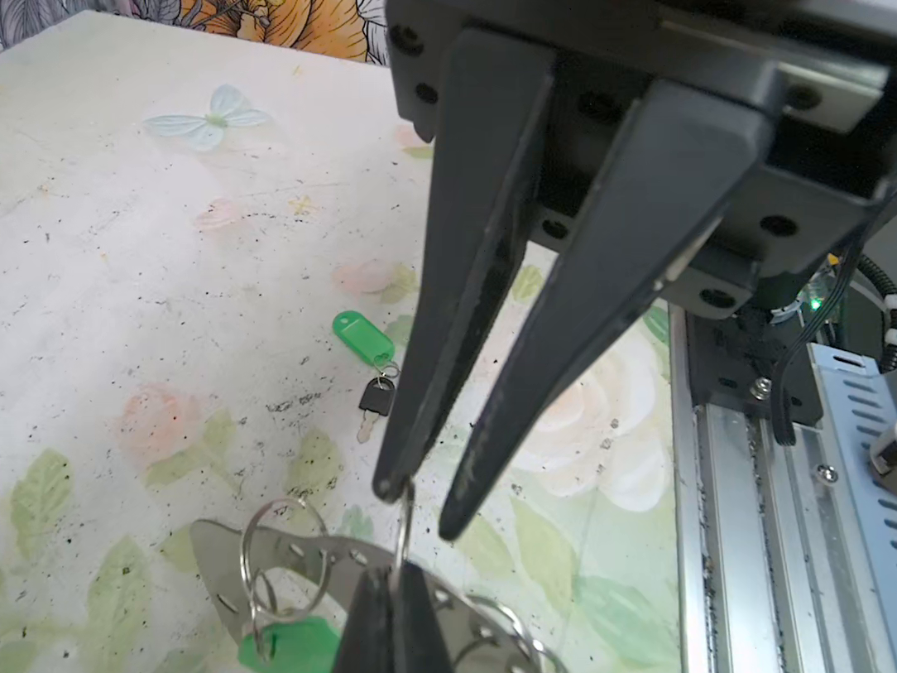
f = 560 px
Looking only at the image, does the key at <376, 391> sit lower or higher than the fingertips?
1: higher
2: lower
1
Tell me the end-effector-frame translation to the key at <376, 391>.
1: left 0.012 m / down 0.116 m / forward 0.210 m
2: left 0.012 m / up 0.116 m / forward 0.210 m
1
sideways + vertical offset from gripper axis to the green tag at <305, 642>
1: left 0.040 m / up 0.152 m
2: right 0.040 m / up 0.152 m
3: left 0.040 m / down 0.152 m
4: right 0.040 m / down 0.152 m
3
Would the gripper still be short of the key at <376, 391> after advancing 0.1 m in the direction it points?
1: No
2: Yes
2
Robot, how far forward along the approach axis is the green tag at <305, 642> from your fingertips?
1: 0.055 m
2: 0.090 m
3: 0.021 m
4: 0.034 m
2
